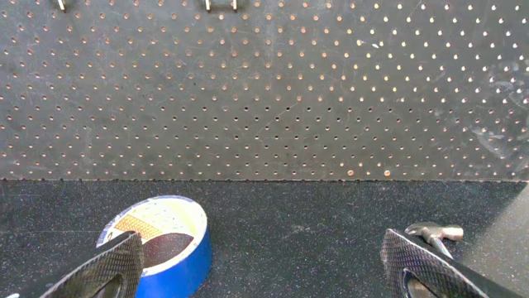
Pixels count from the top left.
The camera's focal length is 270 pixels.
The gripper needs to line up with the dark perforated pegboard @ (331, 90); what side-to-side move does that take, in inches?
Should be 3.1 in right.
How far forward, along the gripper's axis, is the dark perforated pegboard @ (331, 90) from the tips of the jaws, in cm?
About 25.4 cm.
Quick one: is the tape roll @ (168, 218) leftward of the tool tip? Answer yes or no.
Yes.
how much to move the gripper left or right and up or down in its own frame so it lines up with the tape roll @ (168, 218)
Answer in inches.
It's 4.0 in left and 4.8 in down in the gripper's frame.
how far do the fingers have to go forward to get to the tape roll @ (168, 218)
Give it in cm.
Approximately 14.0 cm.
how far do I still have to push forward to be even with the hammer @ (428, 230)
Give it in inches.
The hammer @ (428, 230): 5.2 in.
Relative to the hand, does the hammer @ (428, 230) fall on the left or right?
Right.
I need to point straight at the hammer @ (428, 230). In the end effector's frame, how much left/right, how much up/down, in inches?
To center the hammer @ (428, 230) on the tool axis, the gripper moves 6.5 in right and 5.0 in down.
